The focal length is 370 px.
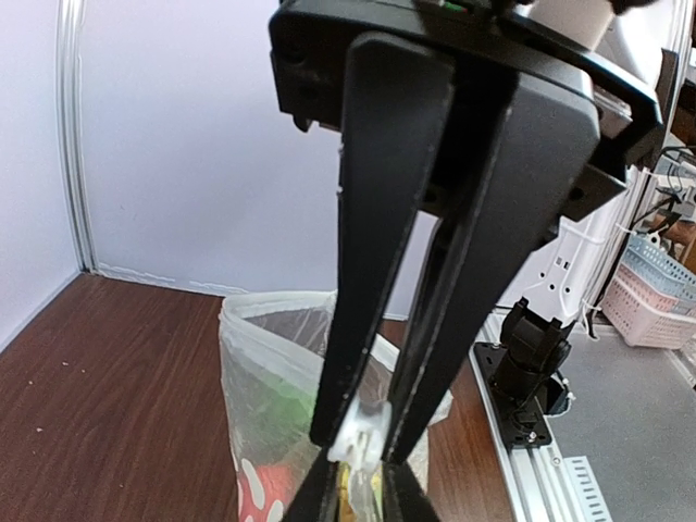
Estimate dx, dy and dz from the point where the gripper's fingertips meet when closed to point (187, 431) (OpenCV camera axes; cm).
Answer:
(-18.8, 12.2, 25.5)

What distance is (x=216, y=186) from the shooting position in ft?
1.80

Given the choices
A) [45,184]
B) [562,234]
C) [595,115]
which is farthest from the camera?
[45,184]

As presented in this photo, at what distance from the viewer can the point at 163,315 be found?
19.89 inches

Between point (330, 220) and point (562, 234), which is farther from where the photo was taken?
point (330, 220)

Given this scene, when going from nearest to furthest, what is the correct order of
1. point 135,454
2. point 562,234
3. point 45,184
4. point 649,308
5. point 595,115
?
point 595,115 → point 135,454 → point 562,234 → point 45,184 → point 649,308

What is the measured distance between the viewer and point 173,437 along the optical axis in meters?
0.34

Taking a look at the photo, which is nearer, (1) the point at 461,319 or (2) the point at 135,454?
(1) the point at 461,319

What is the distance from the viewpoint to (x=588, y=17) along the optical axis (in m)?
0.06

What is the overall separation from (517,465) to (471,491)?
0.07m

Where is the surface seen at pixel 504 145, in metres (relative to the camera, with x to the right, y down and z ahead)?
(0.026, -0.022, 0.058)

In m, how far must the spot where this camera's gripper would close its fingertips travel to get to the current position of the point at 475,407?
0.41

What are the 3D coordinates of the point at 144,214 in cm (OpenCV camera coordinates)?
(-37.7, -10.2, 56.7)

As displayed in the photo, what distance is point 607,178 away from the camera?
8.2 cm

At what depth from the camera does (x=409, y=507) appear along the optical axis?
0.204 feet

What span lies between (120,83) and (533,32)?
63.5 cm

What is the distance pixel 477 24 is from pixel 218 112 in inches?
20.80

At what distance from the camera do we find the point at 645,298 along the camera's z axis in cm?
56.5

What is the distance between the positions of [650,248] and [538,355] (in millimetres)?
476

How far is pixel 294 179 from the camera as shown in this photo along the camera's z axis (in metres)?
0.55

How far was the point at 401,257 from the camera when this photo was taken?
65mm

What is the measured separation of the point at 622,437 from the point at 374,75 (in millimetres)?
583

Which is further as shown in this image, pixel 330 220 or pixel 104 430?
pixel 330 220

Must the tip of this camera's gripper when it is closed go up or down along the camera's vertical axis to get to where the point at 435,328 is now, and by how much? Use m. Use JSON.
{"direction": "up", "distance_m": 0.043}

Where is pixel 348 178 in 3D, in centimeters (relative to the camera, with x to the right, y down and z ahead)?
(-0.2, -1.7, 6.3)

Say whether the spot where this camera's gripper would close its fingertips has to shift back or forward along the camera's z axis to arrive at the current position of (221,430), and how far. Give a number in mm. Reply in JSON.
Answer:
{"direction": "forward", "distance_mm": 268}

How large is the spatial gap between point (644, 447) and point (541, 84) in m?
0.58
